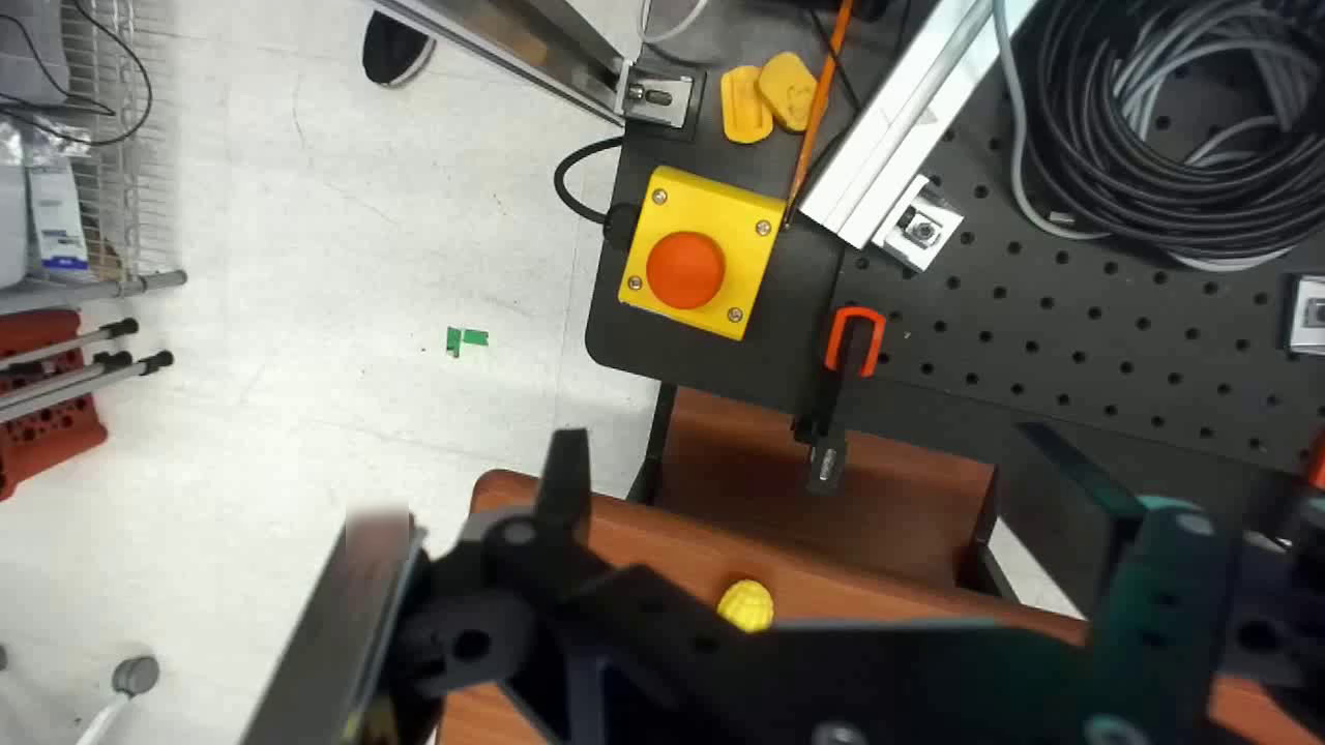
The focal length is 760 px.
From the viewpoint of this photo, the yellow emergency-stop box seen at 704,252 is 437 mm away.
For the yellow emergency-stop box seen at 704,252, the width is 80 mm.
